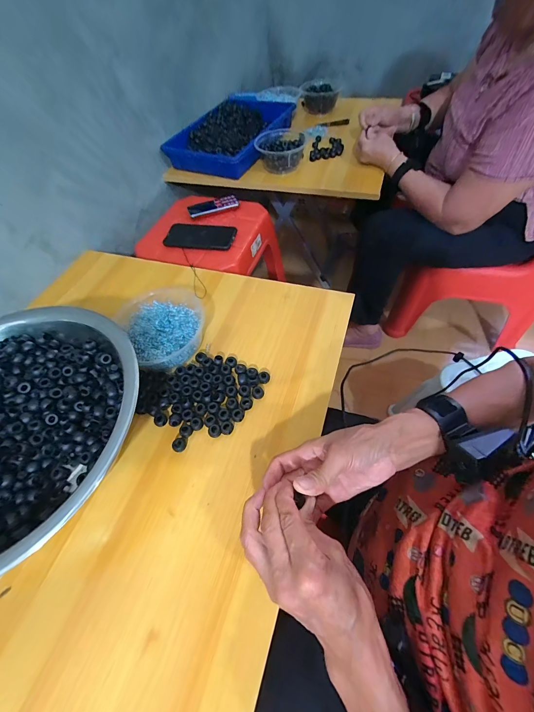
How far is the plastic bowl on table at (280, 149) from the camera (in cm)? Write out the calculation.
Endpoints: (254, 143), (306, 143)
Real span ≈ 13.1 cm
Apparent span = 306 - 254 = 52 px
Focal length ≈ 290 px
Depth = focal length * real span / apparent span = 290 * 13.1 / 52 = 73.1 cm
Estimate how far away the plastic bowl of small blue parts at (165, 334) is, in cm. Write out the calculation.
Endpoints: (115, 319), (204, 319)
Real span ≈ 14.3 cm
Apparent span = 204 - 115 = 89 px
Depth = focal length * real span / apparent span = 290 * 14.3 / 89 = 46.6 cm
